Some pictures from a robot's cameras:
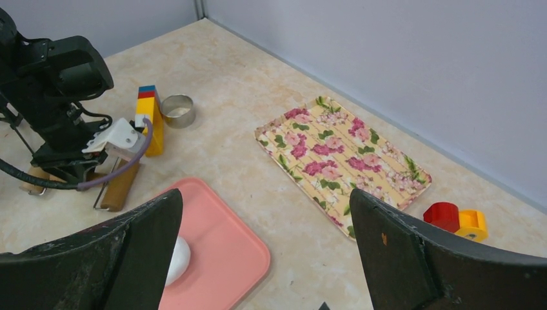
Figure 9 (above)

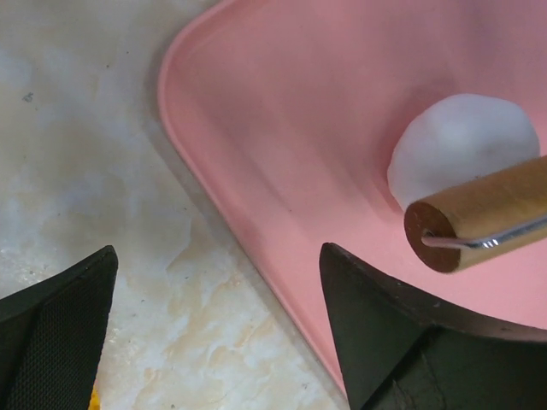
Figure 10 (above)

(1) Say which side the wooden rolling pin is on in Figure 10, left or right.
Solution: right
